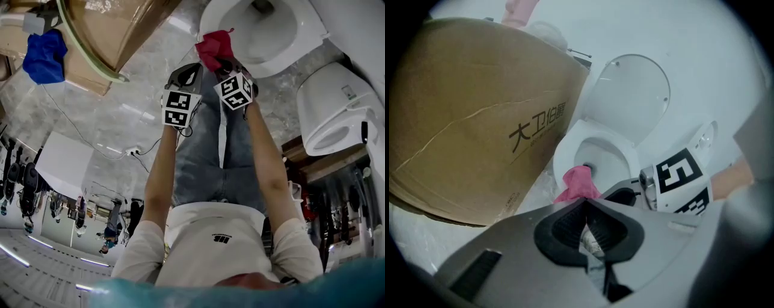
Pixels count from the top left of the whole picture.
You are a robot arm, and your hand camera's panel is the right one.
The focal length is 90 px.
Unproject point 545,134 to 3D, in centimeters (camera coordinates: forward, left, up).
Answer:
(38.9, 16.8, 8.1)

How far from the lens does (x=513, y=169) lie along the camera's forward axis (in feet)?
0.812

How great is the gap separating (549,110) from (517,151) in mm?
189

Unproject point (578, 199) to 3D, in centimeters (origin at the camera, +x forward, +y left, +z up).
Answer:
(10.0, 0.4, -5.5)

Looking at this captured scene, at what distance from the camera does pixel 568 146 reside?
0.294 metres

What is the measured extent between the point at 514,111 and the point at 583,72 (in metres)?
0.451

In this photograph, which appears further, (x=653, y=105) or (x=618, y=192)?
(x=653, y=105)

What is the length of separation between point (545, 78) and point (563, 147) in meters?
0.205

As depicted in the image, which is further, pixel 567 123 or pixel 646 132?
pixel 567 123

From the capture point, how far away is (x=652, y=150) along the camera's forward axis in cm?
75.2

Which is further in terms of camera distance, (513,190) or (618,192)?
(513,190)

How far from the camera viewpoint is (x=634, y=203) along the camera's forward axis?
0.124m

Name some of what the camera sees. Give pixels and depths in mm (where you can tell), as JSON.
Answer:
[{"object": "cloth", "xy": [578, 183]}, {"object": "toilet", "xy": [564, 158], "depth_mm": 254}, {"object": "large cardboard box", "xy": [479, 121]}, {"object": "lid", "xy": [635, 96], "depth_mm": 345}]

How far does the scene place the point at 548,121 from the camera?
35.6 cm

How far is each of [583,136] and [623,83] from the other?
12.02 inches

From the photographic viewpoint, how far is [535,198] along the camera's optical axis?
490 millimetres

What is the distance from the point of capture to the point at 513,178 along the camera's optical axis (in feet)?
0.888

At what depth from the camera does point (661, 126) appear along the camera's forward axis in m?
0.595
